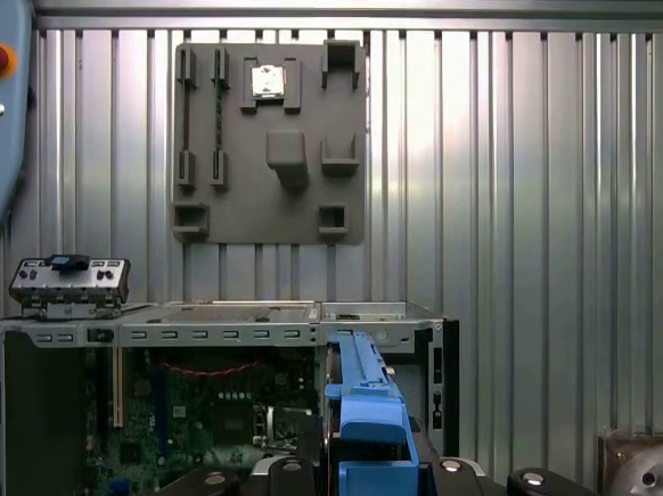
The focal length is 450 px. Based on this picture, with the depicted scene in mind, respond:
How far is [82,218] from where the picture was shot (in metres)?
0.49

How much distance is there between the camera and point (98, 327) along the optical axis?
1.044 feet

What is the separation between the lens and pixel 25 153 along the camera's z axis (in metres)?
0.49

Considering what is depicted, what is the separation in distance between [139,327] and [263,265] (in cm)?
18.8

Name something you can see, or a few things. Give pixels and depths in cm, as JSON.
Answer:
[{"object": "disk", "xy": [367, 422], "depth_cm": 11.8}, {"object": "small metal bracket", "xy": [71, 282], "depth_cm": 35.7}, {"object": "grey fixture plate", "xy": [269, 142], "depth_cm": 35.2}]

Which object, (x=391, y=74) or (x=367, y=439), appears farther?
(x=391, y=74)

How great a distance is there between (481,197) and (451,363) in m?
0.24

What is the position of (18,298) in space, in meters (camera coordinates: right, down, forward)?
(-0.254, 0.041, 0.360)

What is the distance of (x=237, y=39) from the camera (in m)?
0.50

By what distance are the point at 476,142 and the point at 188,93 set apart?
31.8 centimetres

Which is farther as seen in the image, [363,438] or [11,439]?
[11,439]

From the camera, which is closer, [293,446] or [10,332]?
[10,332]

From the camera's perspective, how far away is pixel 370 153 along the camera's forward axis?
1.642 feet

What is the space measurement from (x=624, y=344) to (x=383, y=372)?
46.1cm

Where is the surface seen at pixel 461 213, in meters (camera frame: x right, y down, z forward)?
(0.144, -0.038, 0.499)

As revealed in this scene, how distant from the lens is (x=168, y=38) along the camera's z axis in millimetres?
501

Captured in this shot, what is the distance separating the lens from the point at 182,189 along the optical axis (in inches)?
18.92

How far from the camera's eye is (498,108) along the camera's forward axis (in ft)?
1.66
